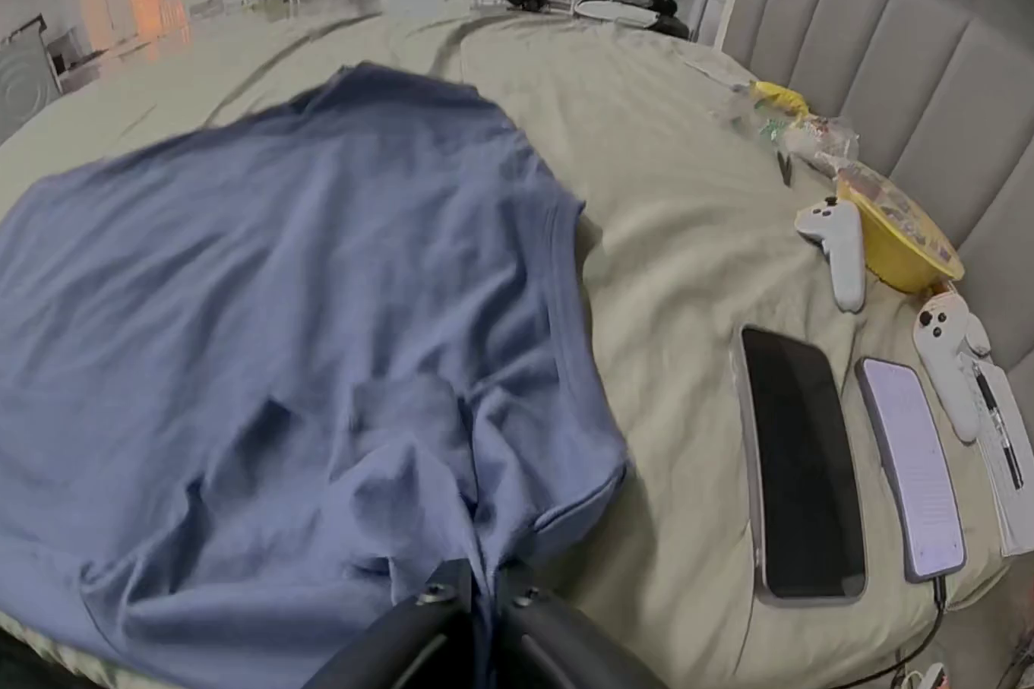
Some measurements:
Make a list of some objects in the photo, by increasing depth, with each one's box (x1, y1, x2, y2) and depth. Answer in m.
black smartphone: [738, 325, 866, 605]; 0.172 m
white game controller: [795, 197, 865, 312]; 0.295 m
clear plastic bag: [774, 115, 859, 178]; 0.364 m

